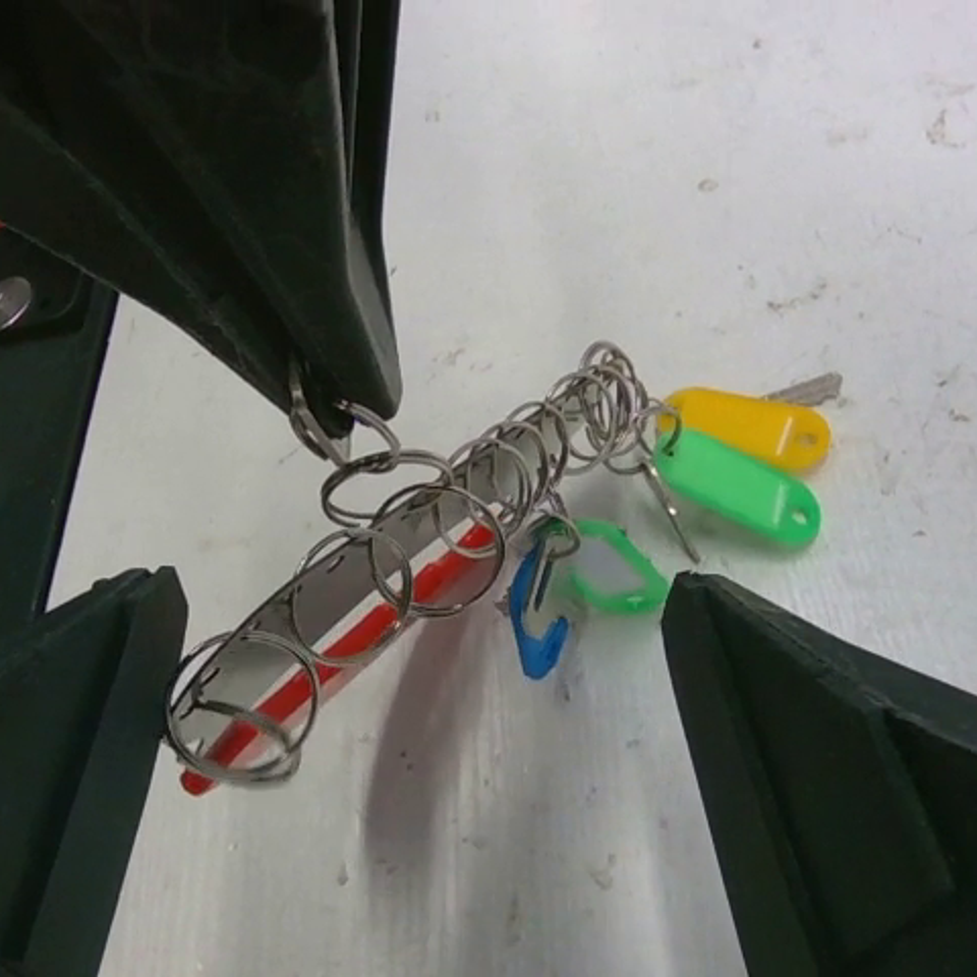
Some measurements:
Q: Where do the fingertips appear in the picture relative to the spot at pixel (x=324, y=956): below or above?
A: The fingertips appear above the spot at pixel (x=324, y=956) in the picture.
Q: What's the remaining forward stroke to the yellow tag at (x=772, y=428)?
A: That'd be 8.5 cm.
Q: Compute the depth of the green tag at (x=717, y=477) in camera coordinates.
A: About 23.3 cm.
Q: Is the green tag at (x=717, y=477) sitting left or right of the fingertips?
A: Right for the green tag at (x=717, y=477).
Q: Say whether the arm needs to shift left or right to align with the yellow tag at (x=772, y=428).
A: Right, judging by the image.
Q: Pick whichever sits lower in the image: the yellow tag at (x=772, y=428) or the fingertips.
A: In the image, the fingertips appear lower than the yellow tag at (x=772, y=428).
